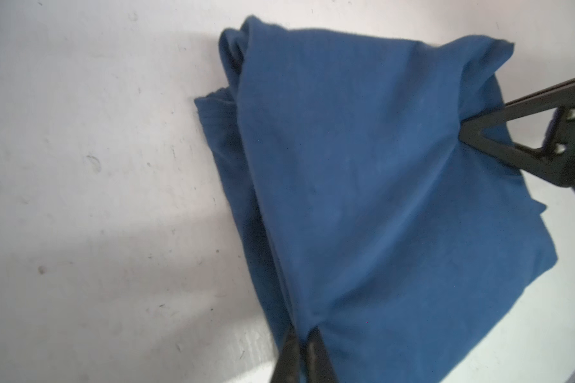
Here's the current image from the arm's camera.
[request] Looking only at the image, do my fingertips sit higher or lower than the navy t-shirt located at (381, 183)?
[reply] The fingertips are lower in the image.
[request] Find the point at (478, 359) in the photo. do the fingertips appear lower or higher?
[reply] In the photo, the fingertips appear higher than the point at (478, 359).
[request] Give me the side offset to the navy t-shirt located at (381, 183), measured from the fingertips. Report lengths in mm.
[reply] That's 53 mm right.
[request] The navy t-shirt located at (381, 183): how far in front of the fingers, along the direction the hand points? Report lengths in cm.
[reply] Around 4.9 cm forward.
